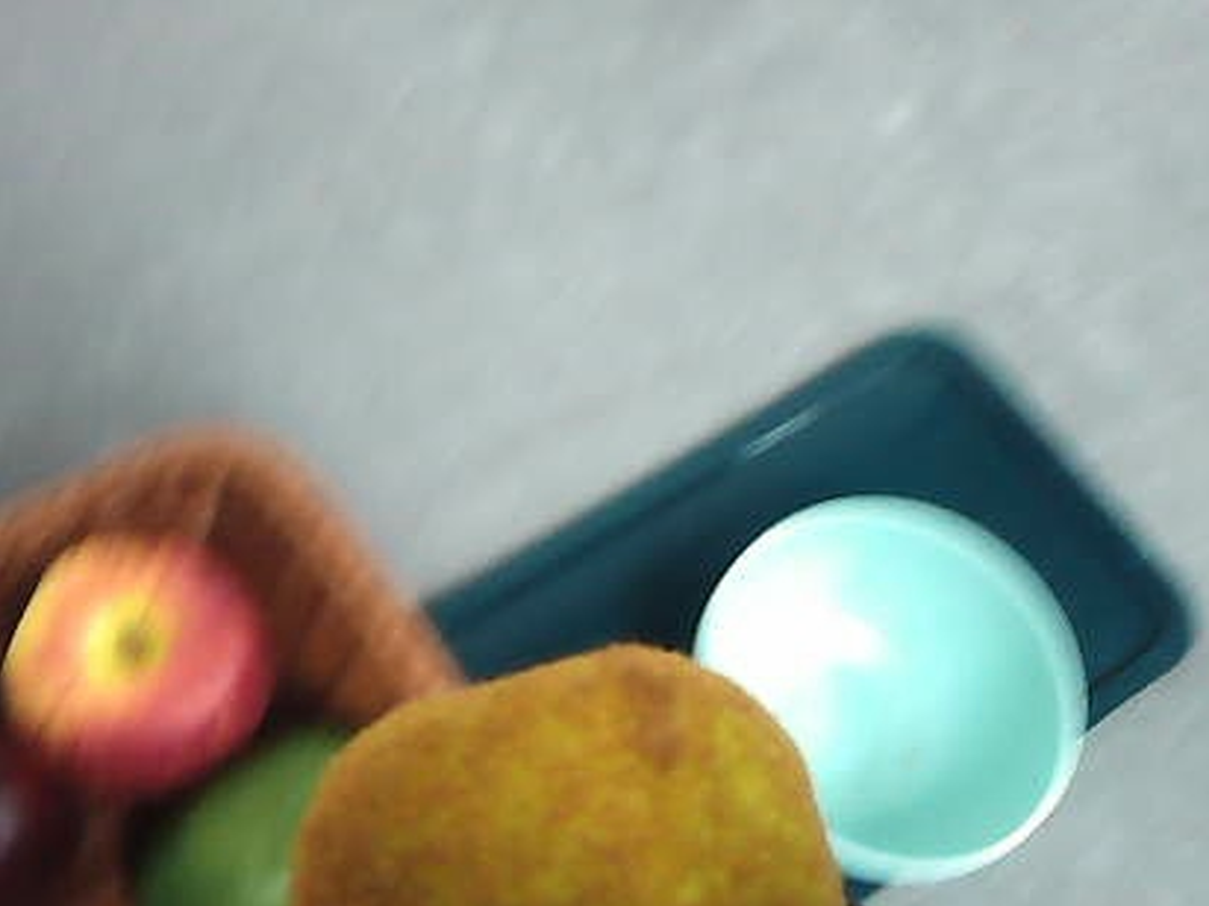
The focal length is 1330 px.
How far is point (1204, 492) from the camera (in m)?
0.523
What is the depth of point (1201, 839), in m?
0.473
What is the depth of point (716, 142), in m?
0.550
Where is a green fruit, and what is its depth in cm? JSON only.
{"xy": [225, 845], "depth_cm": 36.0}
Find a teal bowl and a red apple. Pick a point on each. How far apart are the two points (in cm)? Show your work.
Teal bowl: pixel (892, 680), depth ≈ 46.3 cm
Red apple: pixel (139, 663), depth ≈ 35.7 cm
Gap in the image plane ≈ 22.6 cm
Depth gap = 46.3 − 35.7 = 10.6 cm
Total distance = √(gap in the image plane² + depth gap²) = √(22.6² + 10.6²) = 25.0 cm
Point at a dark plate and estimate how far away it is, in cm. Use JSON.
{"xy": [589, 583], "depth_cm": 46.9}
